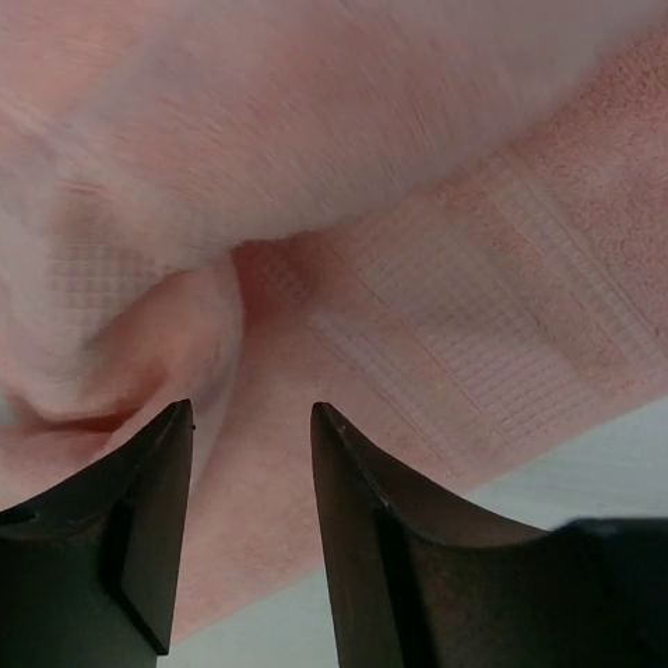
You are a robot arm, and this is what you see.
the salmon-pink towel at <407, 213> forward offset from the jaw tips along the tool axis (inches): 2
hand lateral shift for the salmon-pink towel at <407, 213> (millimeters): right 46
